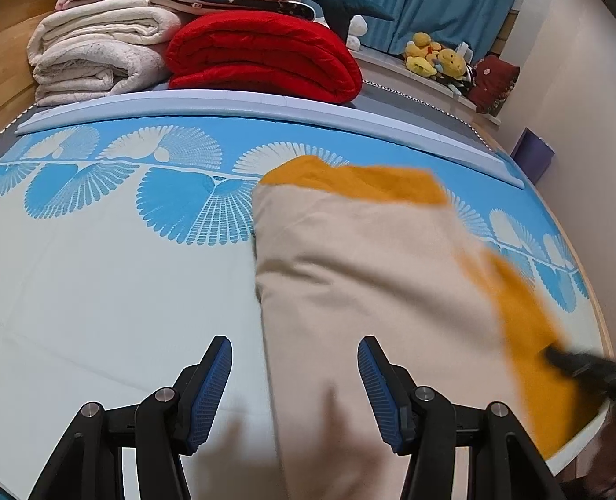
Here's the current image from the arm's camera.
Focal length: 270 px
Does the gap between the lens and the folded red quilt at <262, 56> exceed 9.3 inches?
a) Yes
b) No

a

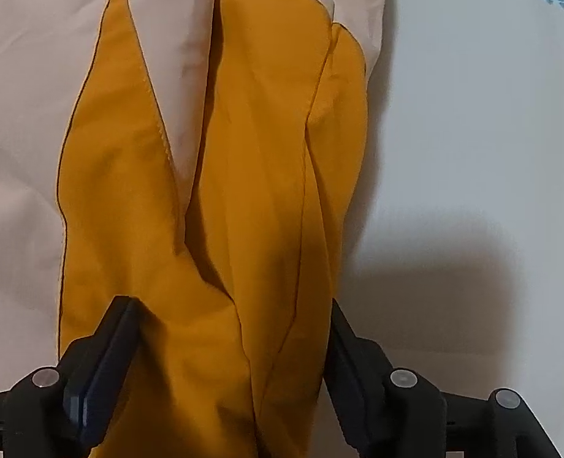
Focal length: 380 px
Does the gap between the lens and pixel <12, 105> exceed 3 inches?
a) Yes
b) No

a

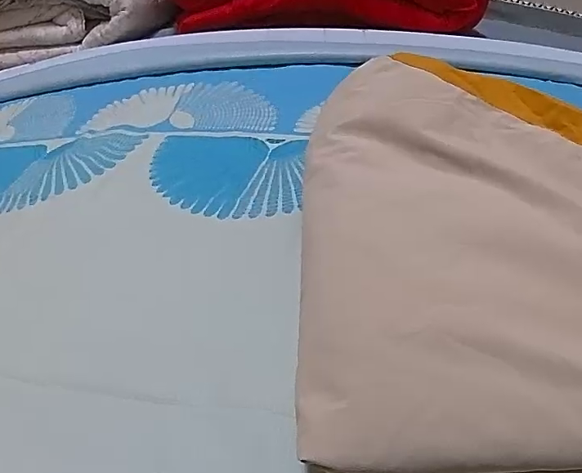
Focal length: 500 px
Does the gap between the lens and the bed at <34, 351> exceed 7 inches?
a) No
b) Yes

b

